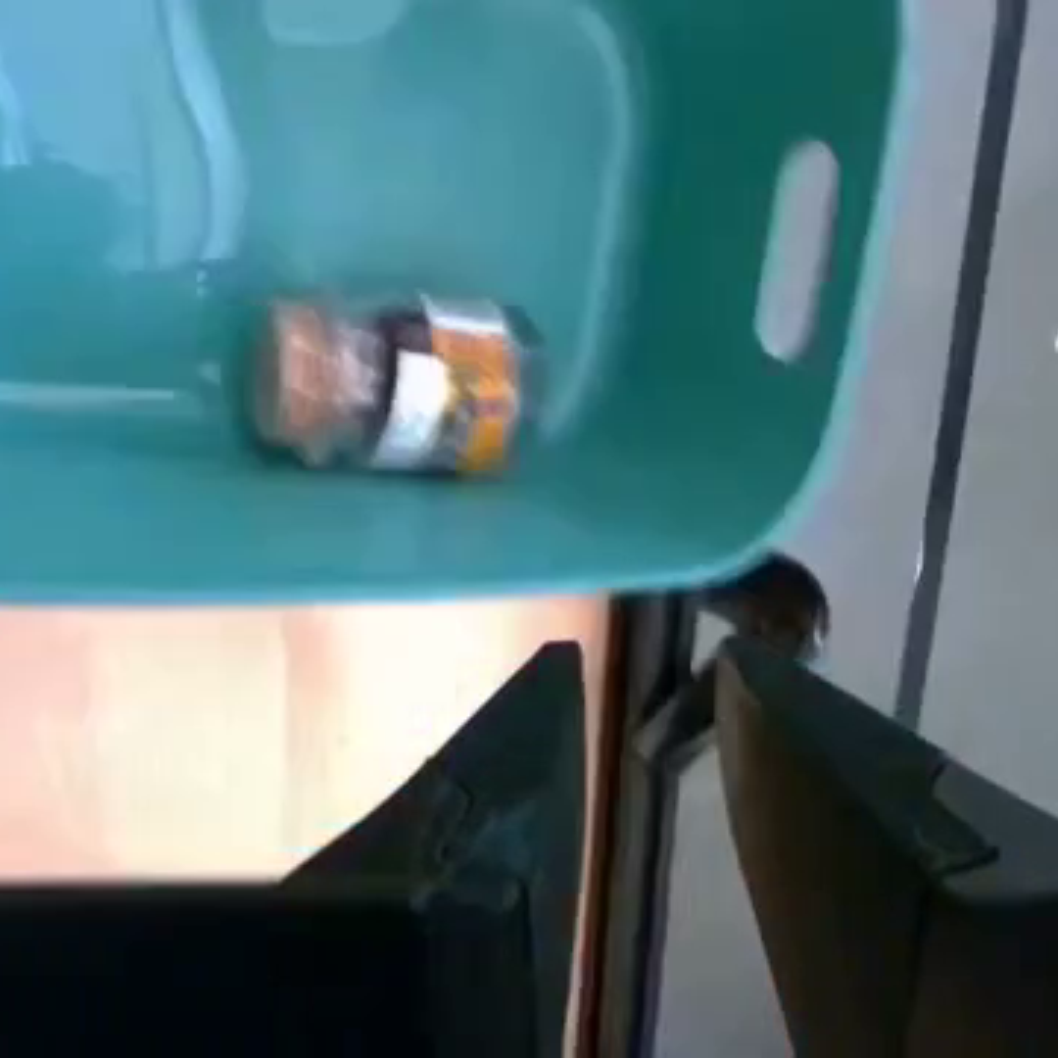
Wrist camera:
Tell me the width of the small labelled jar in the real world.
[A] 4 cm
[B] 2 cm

A

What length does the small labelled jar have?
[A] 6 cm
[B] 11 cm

A

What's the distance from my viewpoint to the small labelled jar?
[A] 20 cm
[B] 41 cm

A

